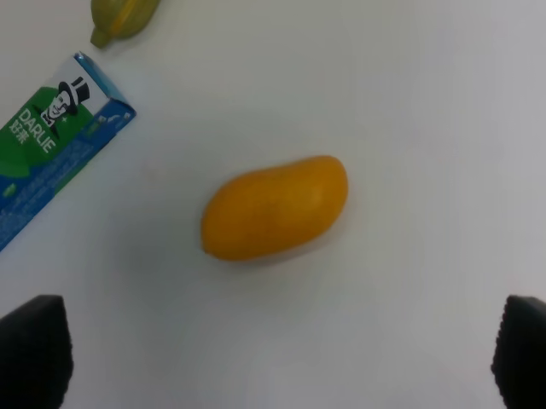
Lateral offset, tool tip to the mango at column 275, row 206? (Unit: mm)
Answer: Left: 1 mm.
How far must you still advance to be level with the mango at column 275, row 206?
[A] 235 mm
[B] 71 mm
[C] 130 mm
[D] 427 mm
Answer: [A]
